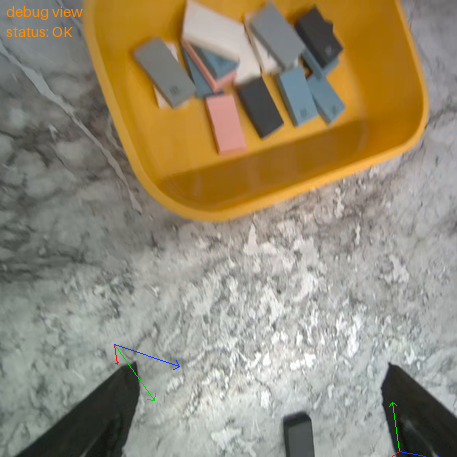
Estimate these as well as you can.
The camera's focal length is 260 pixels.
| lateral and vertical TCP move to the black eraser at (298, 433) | right: 3.7 cm / down: 16.0 cm |
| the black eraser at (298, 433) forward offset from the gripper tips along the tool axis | 6.3 cm |
